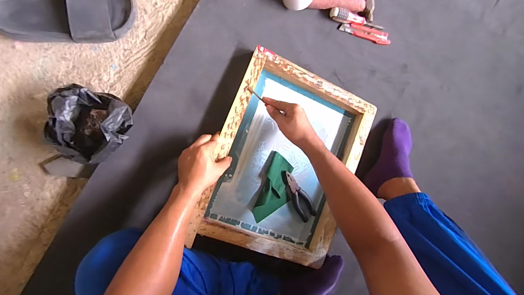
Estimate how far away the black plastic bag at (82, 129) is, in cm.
49.1
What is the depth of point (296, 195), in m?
0.607
